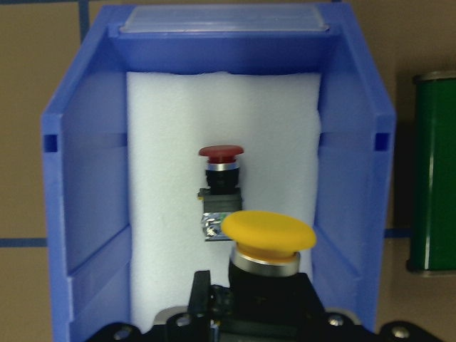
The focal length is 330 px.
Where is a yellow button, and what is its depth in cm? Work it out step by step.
Position in the image: (269, 236)
Edge pixels: (222, 229), (314, 243)
Apparent span = sqrt((314 - 222)^2 + (243 - 229)^2) = 93 px
True span: about 4.2 cm
Depth = focal length * true span / apparent span = 330 * 4.2 / 93 = 14.9 cm
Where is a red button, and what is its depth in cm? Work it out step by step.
Position in the image: (221, 153)
Edge pixels: (199, 154), (239, 154)
Apparent span = 239 - 199 = 40 px
True span: about 3.2 cm
Depth = focal length * true span / apparent span = 330 * 3.2 / 40 = 26.4 cm
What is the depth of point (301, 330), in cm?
10.7
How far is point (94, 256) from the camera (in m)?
0.236
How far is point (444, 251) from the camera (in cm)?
26.6
